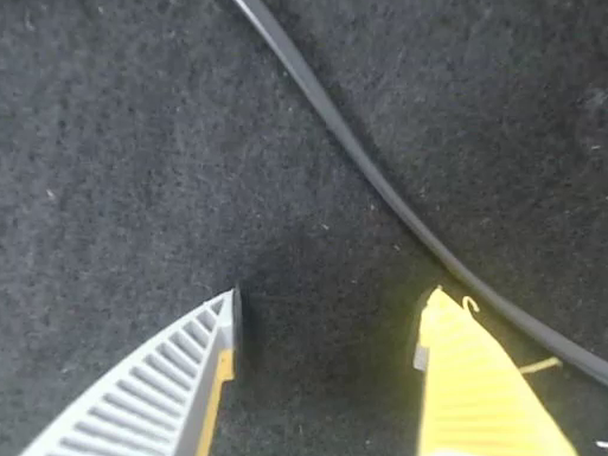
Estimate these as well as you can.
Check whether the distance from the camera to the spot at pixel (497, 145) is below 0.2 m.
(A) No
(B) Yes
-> (B)
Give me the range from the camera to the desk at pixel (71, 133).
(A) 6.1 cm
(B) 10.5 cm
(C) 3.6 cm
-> (B)
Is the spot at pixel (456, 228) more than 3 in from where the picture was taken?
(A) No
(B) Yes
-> (B)
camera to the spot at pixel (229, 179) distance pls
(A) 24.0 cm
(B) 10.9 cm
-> (B)
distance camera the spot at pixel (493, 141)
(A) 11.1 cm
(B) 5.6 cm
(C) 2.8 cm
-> (A)
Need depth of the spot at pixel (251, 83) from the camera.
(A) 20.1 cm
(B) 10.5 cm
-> (B)
